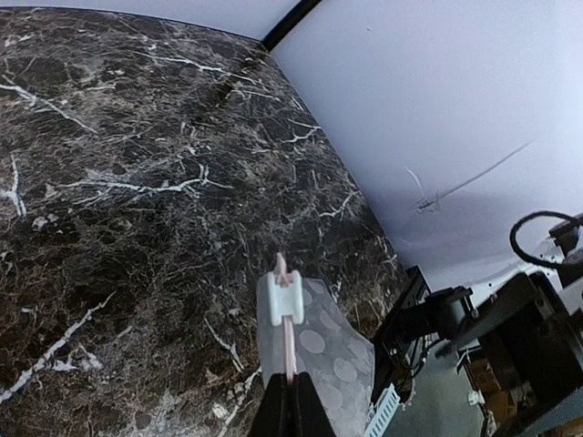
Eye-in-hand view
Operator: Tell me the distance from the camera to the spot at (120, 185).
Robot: 308 mm
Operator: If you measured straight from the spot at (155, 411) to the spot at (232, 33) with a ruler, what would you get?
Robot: 794 mm
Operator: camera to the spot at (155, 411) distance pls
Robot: 226 mm
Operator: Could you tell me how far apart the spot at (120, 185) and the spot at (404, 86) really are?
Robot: 621 mm
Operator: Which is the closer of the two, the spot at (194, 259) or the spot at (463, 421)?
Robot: the spot at (194, 259)
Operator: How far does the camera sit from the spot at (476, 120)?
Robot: 562 mm
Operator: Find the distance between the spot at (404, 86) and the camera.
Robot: 638 mm
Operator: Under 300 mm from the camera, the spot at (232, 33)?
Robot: no
